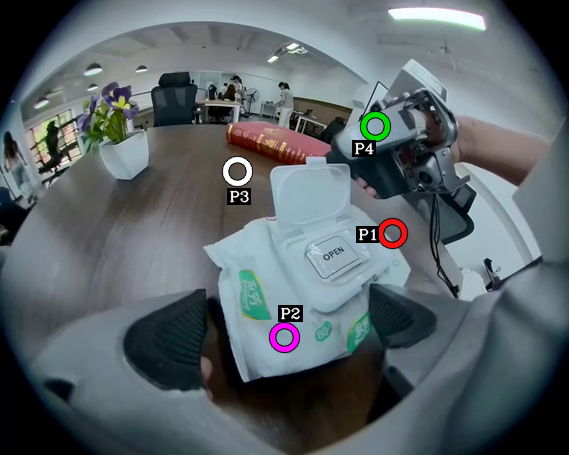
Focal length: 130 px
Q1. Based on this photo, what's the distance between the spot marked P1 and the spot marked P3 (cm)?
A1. 32 cm

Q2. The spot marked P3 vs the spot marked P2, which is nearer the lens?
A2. the spot marked P2

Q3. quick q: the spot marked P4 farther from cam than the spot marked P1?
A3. nope

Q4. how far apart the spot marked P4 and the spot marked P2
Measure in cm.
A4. 16 cm

